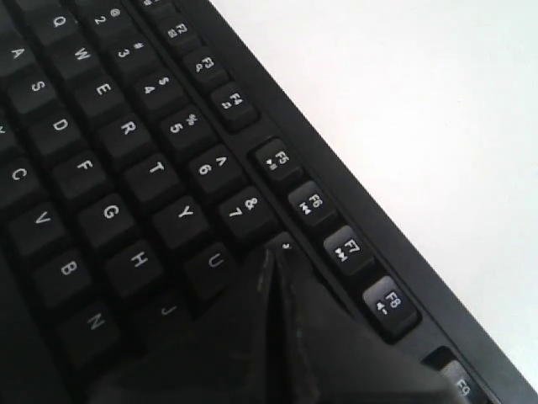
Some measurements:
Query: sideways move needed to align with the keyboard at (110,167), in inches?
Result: Left by 2 inches.
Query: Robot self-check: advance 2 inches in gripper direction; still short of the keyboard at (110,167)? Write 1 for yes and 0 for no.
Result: 0
